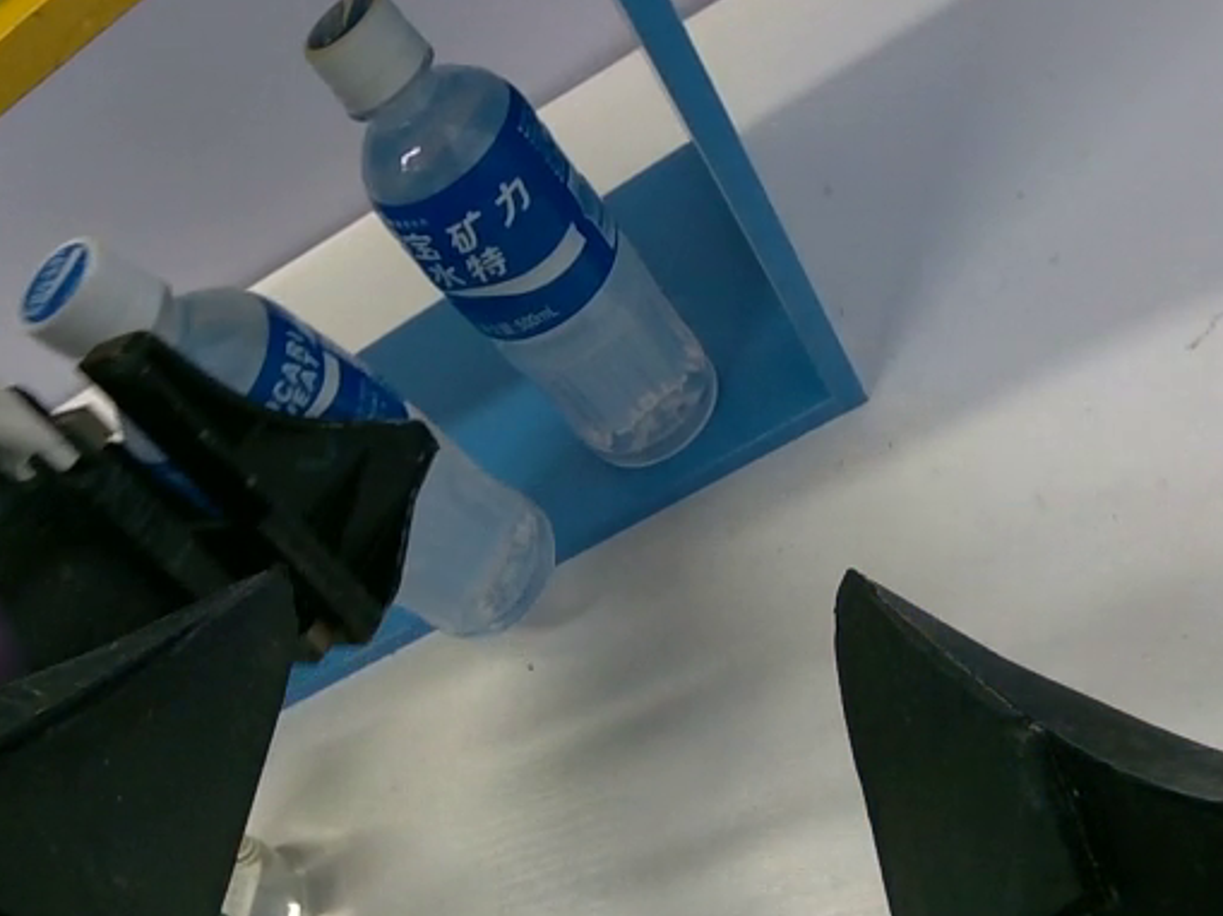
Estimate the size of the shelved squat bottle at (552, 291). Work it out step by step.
Real size ~ 20.8 cm
Edges: (338, 3), (672, 452)
Size in the image = sqrt((672 - 338)**2 + (452 - 3)**2) = 560 px
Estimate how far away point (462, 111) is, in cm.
28.5
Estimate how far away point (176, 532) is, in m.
0.225
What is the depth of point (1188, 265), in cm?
34.2
